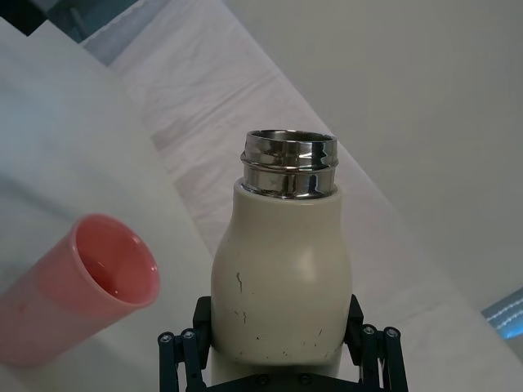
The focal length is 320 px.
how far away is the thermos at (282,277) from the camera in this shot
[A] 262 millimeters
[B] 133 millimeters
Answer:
B
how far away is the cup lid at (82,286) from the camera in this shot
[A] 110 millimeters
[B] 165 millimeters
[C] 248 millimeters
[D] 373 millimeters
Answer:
B
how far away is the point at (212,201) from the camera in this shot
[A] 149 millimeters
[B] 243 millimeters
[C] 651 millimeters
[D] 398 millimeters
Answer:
C
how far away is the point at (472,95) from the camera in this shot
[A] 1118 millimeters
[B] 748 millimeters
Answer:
B
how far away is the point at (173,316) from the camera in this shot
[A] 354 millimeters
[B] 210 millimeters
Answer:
A
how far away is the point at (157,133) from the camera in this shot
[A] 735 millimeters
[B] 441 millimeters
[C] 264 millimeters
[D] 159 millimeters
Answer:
A
